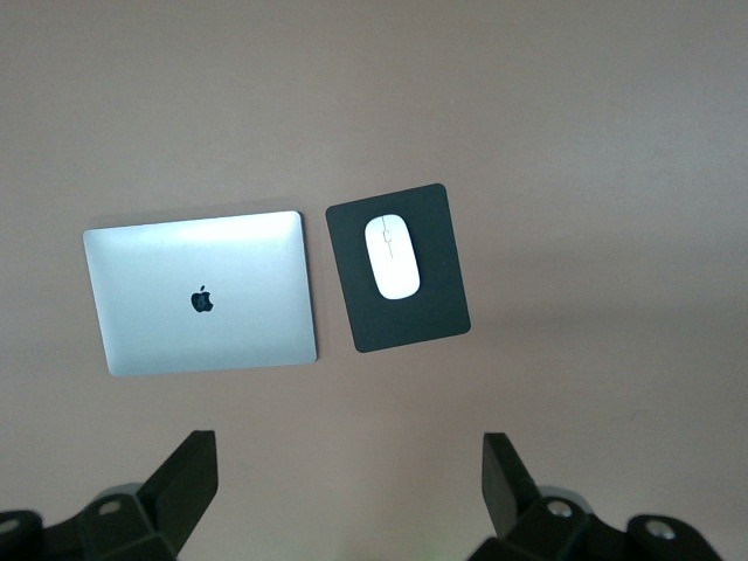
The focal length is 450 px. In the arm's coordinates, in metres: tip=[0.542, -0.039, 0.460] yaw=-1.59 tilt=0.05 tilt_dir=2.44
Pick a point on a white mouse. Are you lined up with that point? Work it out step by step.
White mouse: at (388, 236)
Spot straight below the gripper: (380, 290)
Offset right in the image ≈ 0.013 m
Offset up in the image ≈ 0.071 m
Image right, in the arm's axes = (cos(yaw), sin(yaw)) = (cos(-1.59), sin(-1.59)) = (-0.019, -1.000)
Image up, in the arm's axes = (-sin(yaw), cos(yaw)) = (1.000, -0.019)
Move = offset right · image right + offset up · image up = 0.013 · (-0.019, -1.000) + 0.071 · (1.000, -0.019) = (0.071, -0.014) m
Target = tip + move = (0.542, -0.039) + (0.071, -0.014) = (0.613, -0.053) m
Length of the move = √(0.071² + (-0.014)²) = 0.072 m
Lined up (within 0.02 m)? 0.072 ≥ 0.02, so no
